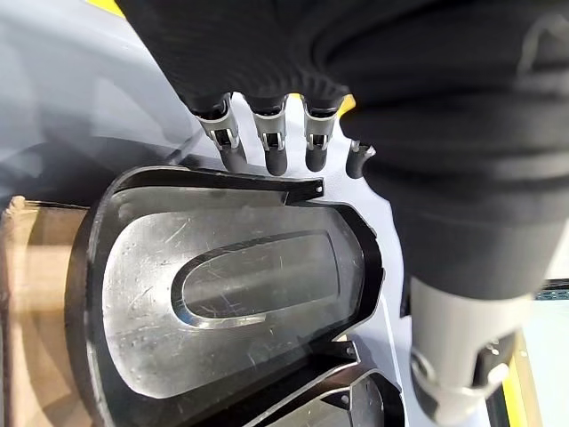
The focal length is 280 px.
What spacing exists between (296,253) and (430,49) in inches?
7.60

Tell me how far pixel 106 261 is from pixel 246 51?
0.12m

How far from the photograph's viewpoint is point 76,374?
0.349 feet

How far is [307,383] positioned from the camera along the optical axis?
0.18 meters

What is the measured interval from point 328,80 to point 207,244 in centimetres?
12.7

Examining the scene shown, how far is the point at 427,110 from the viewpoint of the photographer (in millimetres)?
48

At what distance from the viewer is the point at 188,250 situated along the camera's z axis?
163 mm

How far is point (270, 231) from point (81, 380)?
5.37 inches

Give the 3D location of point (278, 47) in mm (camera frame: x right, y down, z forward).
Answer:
(-3, -41, 63)

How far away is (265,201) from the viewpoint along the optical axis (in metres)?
0.21

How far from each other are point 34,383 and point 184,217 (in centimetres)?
9.6

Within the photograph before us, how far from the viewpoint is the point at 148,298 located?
145 mm

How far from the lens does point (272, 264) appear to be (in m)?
0.21

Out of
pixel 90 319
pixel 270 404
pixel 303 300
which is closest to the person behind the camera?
pixel 90 319

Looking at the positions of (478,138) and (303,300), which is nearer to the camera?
(478,138)

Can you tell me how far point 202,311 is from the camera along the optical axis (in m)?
0.17

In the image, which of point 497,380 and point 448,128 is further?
point 497,380

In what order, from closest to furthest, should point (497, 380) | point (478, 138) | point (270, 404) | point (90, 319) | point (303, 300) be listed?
point (478, 138)
point (497, 380)
point (90, 319)
point (270, 404)
point (303, 300)

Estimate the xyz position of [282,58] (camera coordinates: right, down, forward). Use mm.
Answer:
(-2, -40, 66)

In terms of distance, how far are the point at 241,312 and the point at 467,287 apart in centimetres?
15.1

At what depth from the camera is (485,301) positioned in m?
0.06

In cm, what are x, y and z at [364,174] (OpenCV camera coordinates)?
(1.9, -1.4, 7.2)
